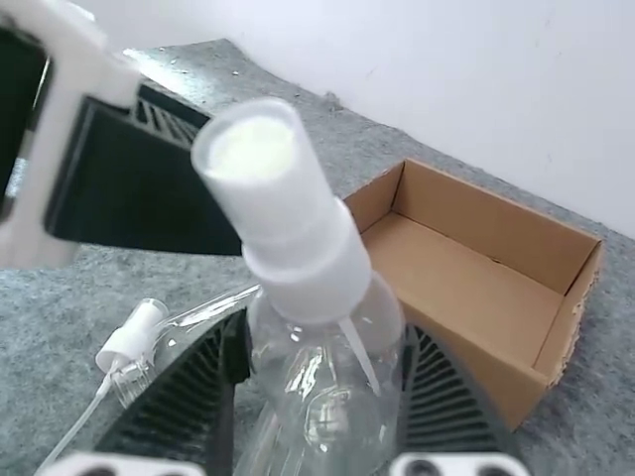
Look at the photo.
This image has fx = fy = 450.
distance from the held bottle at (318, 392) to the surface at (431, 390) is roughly 3.3 cm
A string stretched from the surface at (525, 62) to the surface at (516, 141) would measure 8.6 cm.
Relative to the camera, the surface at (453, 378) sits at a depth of 9.7 cm.
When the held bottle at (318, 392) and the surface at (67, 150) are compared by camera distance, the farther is the held bottle at (318, 392).
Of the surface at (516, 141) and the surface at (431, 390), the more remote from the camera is the surface at (516, 141).
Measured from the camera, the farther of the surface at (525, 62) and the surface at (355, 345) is the surface at (525, 62).
